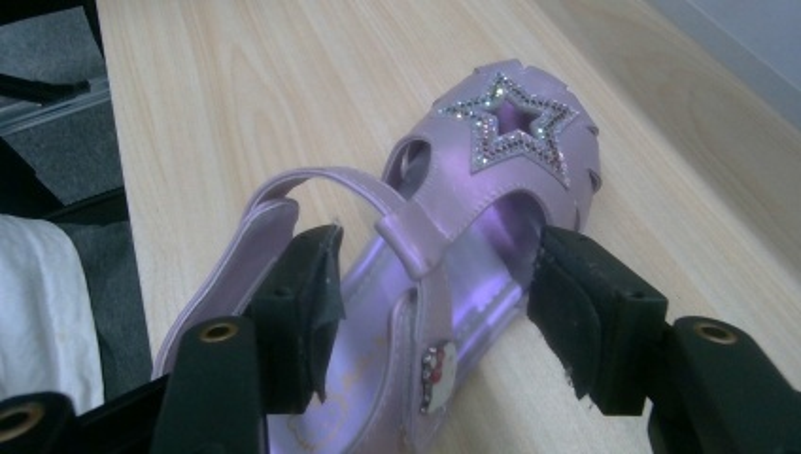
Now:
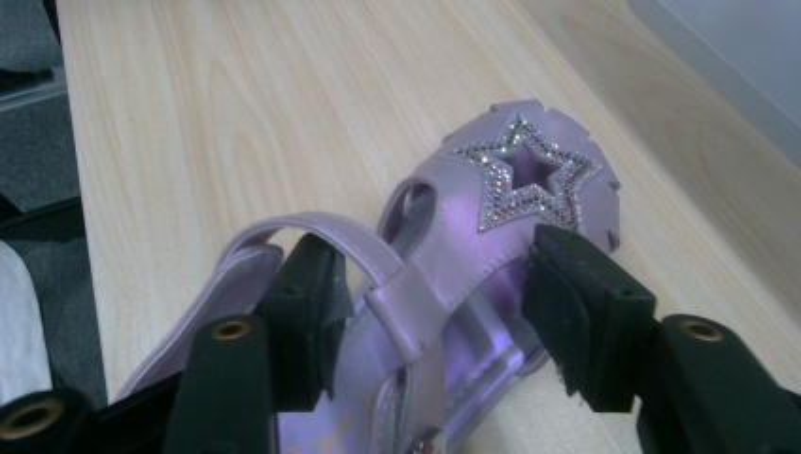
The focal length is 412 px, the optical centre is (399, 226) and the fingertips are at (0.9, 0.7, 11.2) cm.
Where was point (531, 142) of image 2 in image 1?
[513, 95]
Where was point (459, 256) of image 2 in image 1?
[455, 195]
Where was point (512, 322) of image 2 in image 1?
[510, 260]
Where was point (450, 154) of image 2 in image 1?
[441, 113]
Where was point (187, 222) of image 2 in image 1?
[214, 187]
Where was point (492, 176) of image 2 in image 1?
[479, 126]
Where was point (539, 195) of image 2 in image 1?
[523, 139]
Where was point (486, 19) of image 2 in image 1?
[486, 0]
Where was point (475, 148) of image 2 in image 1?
[461, 104]
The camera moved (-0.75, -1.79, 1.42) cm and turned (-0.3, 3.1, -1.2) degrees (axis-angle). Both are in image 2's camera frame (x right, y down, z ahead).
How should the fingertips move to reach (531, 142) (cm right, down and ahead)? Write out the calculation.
Same point in image 1: (513, 95)
Lens distortion: small
Without the rotation = (513, 95) rotated by (0.3, -3.1, 1.2) degrees = (492, 97)
Disparity in y = 97 - 142 = -45 px
Pixels from centre = 97 - 226 = -129 px
Depth = (focal length * move down - pixels from centre * move ahead) / disparity = (412 * (-1.79) - (-129) * 1.42) / (-45) = (-737.48 - (-183.18)) / (-45) = -554.3 / (-45) = 12.3 cm
Right of the camera = (x - centre x) * depth / focal length = (531 - 399) * 12.3 / 412 = 3.9 cm
Down from the camera = (y - centre y) * depth / focal length = (142 - 226) * 12.3 / 412 = -2.5 cm
Offset = (right, down, depth) - fingertips = (3.9, -2.5, 12.3) - (0.9, 0.7, 11.2) = (3.0, -3.2, 1.1) cm
Would the fingertips close on that exact spot? no
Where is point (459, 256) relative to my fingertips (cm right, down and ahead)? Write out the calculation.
Same point in image 1: (455, 195)
Lens distortion: small
Without the rotation = (455, 195) rotated by (0.3, -3.1, 1.2) degrees = (433, 194)
Disparity in y = 194 - 256 = -62 px
Pixels from centre = 194 - 226 = -32 px
Depth = (focal length * move down - pixels from centre * move ahead) / disparity = (412 * (-1.79) - (-32) * 1.42) / (-62) = (-737.48 - (-45.44)) / (-62) = -692.04 / (-62) = 11.2 cm
Right of the camera = (x - centre x) * depth / focal length = (459 - 399) * 11.2 / 412 = 1.6 cm
Down from the camera = (y - centre y) * depth / focal length = (256 - 226) * 11.2 / 412 = 0.8 cm
Offset = (right, down, depth) - fingertips = (1.6, 0.8, 11.2) - (0.9, 0.7, 11.2) = (0.7, 0.1, 0.0) cm
Would the fingertips close on that exact spot? yes
